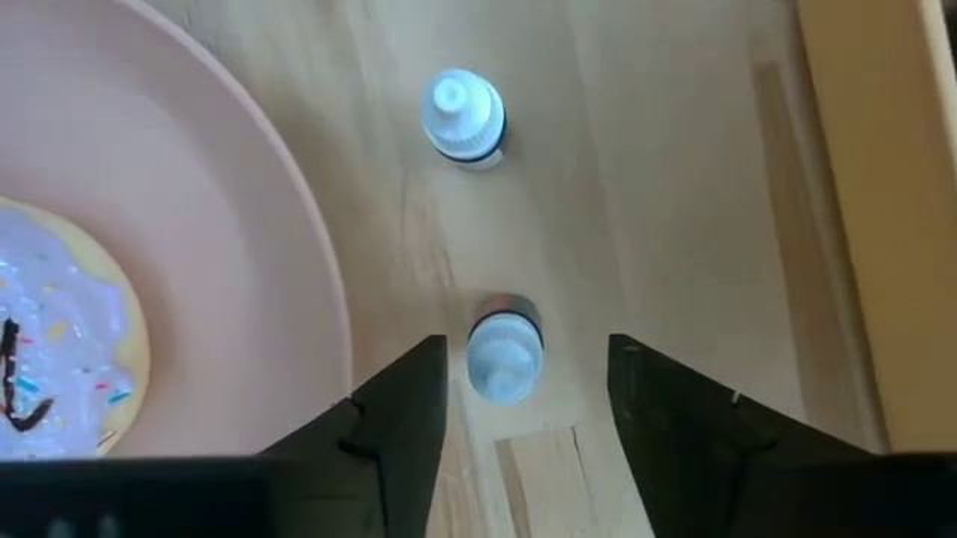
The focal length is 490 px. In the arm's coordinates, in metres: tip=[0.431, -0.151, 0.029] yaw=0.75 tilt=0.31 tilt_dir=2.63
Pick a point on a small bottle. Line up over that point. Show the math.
Small bottle: pixel (506, 344)
Where the gripper would land: (533, 352)
Error right in the picture ≈ -0.006 m
Error up in the picture ≈ 0.003 m
Picture right, in the arm's axes = (cos(yaw), sin(yaw)) = (cos(0.75), sin(0.75)) = (0.732, 0.682)
Picture up, in the arm's axes = (-sin(yaw), cos(yaw)) = (-0.682, 0.732)
Move = error right × picture right + error up × picture up = -0.006 × (0.732, 0.682) + 0.003 × (-0.682, 0.732) = (-0.006, -0.002) m
New position = tip + move = (0.431, -0.151) + (-0.006, -0.002) = (0.425, -0.153) m
Length of the move = √((-0.006)² + (-0.002)²) = 0.006 m
Already lined up (within 0.02 m)? 0.006 < 0.02, so yes
